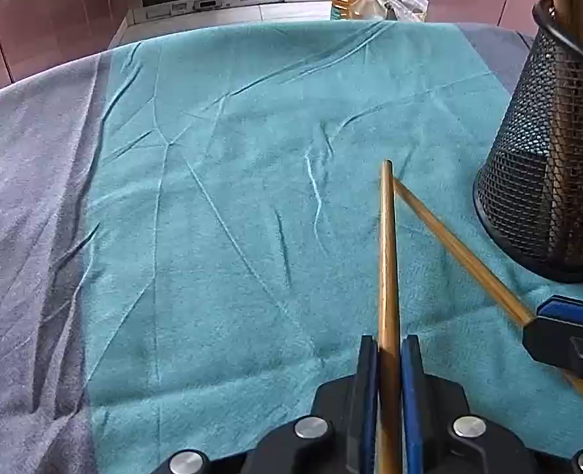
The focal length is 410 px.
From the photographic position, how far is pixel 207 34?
0.787 feet

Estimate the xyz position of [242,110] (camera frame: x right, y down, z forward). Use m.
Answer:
(-0.028, -0.065, 0.204)

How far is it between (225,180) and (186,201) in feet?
0.064

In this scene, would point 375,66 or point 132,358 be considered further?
point 375,66

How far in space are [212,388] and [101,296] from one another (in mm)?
57

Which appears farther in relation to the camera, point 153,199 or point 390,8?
point 390,8

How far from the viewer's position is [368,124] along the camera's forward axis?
196mm

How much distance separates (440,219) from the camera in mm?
159

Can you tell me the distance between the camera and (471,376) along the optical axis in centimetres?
11.9

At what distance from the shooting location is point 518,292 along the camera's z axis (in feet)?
0.447

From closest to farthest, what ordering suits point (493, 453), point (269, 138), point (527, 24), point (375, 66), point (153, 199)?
point (493, 453) → point (153, 199) → point (269, 138) → point (375, 66) → point (527, 24)

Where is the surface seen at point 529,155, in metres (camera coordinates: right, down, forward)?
(0.083, -0.030, 0.124)

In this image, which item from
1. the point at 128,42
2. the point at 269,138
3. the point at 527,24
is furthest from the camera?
the point at 128,42

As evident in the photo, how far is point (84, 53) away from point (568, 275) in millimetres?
1712

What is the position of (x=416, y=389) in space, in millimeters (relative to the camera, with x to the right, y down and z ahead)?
(27, 35, 85)

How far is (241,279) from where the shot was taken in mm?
145

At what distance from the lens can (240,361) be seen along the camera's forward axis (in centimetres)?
12.6

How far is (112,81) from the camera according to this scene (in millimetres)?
218

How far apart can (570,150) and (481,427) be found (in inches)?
3.68

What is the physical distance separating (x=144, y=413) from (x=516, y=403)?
4.79 inches

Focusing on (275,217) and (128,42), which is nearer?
(275,217)

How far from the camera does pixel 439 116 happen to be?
20.2 cm

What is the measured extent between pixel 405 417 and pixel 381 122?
15.4cm
